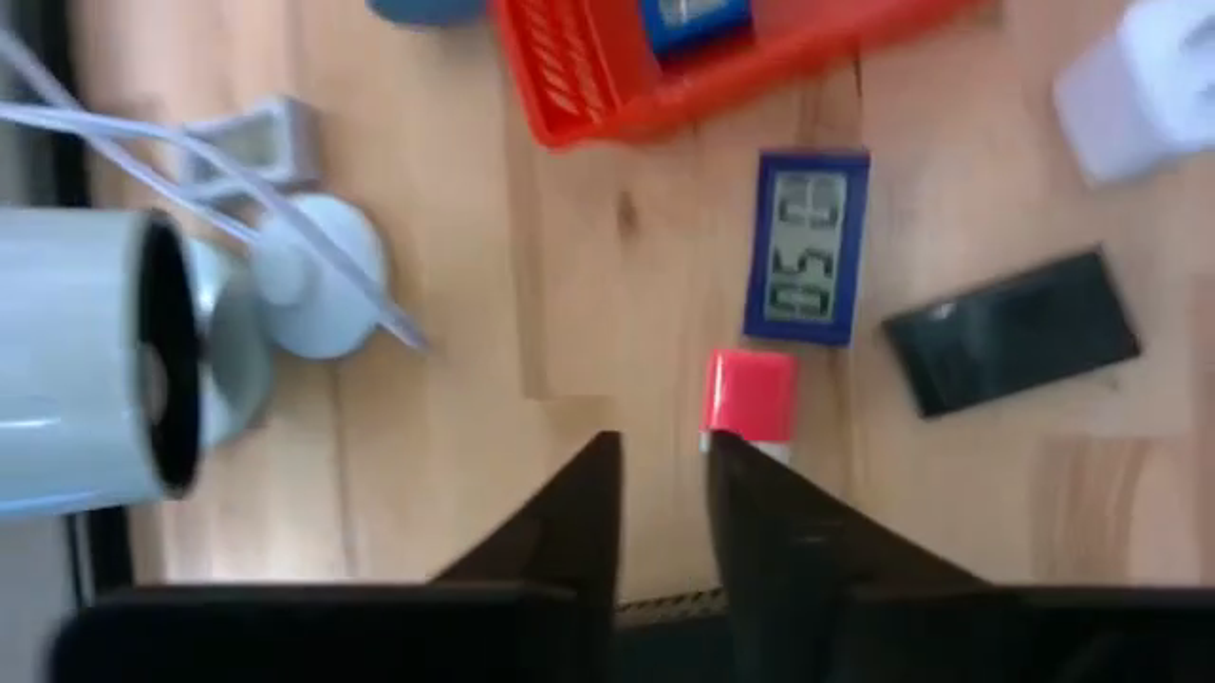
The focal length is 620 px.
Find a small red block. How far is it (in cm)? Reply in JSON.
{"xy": [748, 401], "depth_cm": 19.3}
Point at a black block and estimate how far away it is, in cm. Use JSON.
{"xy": [1012, 331], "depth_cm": 18.2}
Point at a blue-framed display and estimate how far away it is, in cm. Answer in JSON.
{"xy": [809, 247], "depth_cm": 20.0}
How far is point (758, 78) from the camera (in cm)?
17.8
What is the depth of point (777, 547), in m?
0.074
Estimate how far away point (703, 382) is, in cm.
22.5
